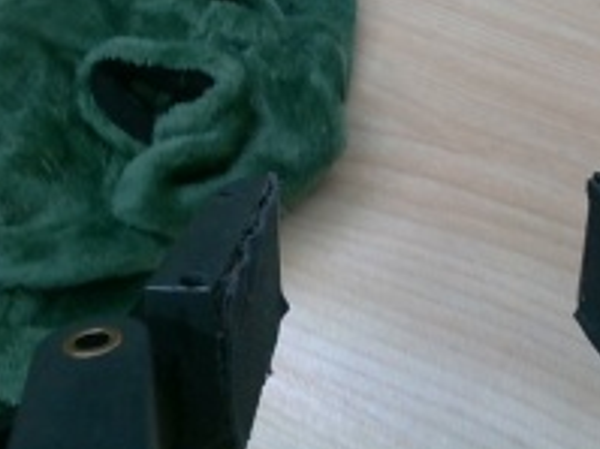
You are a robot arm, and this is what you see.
<question>How far does the spot at pixel (125, 218) lie from the point of view of this shot?</question>
<answer>18.2 centimeters</answer>
<question>Estimate the distance between the camera and the spot at pixel (134, 149).</question>
<answer>19.6 centimeters</answer>
<question>When you look at this picture and think about how far things are from the camera, which would you say is nearer, the spot at pixel (254, 375) or the spot at pixel (67, 408)?</question>
<answer>the spot at pixel (67, 408)</answer>
<question>please estimate depth for the spot at pixel (505, 290)</question>
<answer>17.8 centimeters</answer>
<question>What is the distance between the camera and the spot at pixel (414, 176)?</question>
<answer>20.5 centimeters</answer>
